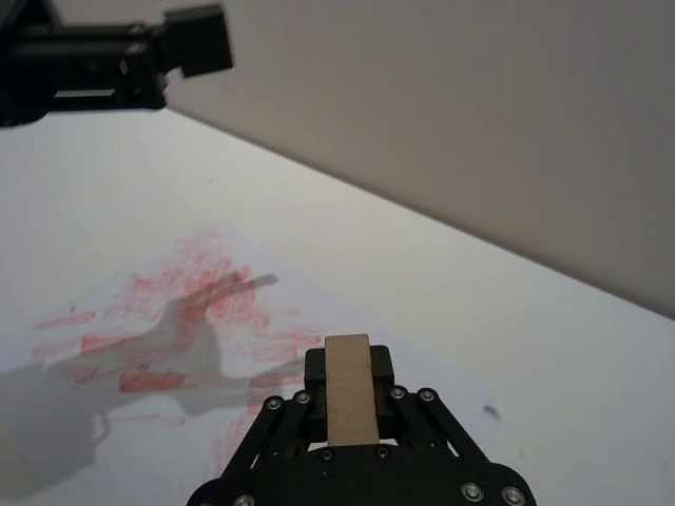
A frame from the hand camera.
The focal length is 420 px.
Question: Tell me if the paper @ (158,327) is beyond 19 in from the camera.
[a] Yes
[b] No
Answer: [b] No

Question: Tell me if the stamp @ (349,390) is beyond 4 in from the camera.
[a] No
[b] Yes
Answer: [b] Yes

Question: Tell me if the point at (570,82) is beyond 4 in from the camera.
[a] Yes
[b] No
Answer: [a] Yes

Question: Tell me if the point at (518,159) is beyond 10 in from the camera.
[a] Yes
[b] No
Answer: [a] Yes

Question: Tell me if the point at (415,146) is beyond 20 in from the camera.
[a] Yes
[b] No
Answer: [b] No

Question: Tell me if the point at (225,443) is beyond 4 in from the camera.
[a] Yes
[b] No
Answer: [a] Yes

